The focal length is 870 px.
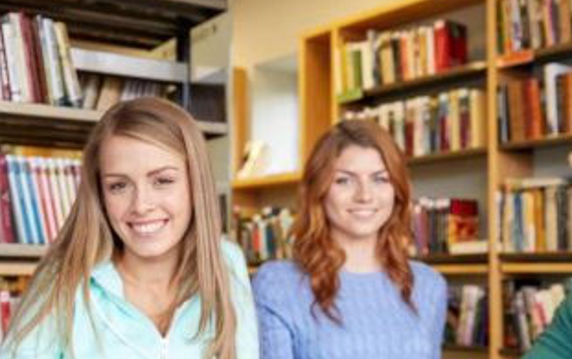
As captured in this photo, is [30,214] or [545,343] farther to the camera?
[30,214]

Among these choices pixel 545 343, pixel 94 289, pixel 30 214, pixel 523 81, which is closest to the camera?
pixel 94 289

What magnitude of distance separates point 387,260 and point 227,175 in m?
1.21

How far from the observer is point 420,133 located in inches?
177

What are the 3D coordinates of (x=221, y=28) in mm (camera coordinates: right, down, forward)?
(-241, -552, 3266)

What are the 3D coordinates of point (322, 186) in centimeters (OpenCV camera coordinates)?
(9, 2, 218)

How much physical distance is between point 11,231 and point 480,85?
255 centimetres

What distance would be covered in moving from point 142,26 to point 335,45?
1.77 metres

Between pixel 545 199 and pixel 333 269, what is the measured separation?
2.08 m

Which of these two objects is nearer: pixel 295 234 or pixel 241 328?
pixel 241 328

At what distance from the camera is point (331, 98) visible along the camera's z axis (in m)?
5.12

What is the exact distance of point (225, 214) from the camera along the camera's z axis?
3404 millimetres

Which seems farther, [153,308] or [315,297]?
[315,297]

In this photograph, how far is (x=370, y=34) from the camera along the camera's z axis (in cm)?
484

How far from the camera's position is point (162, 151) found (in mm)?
1634

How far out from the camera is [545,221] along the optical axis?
3896 millimetres

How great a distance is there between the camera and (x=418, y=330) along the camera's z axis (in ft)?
6.74

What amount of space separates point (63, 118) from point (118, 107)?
1.32 m

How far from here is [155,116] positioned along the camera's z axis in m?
1.66

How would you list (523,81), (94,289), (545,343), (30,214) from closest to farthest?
(94,289) → (545,343) → (30,214) → (523,81)

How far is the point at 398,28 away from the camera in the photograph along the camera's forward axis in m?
4.98

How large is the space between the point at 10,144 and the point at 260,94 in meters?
2.86

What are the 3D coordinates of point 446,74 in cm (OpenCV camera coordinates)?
(77, -50, 436)
